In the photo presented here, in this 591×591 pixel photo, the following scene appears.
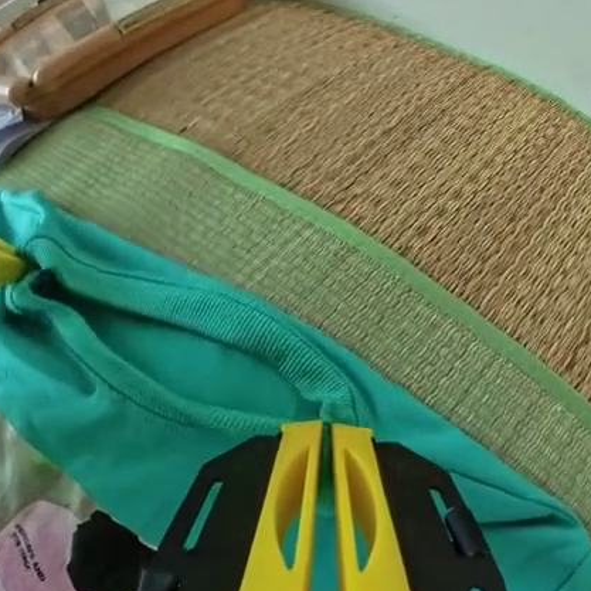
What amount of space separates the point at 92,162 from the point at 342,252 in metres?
0.277

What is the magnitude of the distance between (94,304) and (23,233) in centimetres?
13.4

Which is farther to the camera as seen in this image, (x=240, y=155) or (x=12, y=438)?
(x=240, y=155)

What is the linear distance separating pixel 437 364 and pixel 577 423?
0.107 metres

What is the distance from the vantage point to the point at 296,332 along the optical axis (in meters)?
0.250

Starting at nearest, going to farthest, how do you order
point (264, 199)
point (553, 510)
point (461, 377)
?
point (553, 510), point (461, 377), point (264, 199)

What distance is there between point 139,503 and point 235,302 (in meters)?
0.144

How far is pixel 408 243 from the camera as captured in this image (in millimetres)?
293

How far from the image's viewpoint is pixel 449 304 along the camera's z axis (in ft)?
0.860

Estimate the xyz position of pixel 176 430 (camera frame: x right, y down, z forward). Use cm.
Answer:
(-7.5, 7.9, 22.8)

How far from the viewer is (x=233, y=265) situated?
0.289 meters

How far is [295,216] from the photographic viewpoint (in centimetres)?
31.0

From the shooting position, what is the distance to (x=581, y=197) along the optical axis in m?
0.315

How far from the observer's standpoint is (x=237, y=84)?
424mm

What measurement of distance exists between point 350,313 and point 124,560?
215mm

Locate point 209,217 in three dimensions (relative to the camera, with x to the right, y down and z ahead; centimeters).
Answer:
(-6.7, -6.3, 31.6)

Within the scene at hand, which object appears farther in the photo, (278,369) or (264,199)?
(264,199)

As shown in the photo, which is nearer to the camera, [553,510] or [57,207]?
[553,510]

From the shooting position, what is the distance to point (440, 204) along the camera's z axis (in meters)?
0.312

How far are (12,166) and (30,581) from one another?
0.441m

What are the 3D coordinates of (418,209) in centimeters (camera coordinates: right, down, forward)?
(9.4, -7.2, 31.0)

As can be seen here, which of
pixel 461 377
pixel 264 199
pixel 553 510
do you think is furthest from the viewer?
pixel 264 199

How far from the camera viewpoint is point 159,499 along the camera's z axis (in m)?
0.208
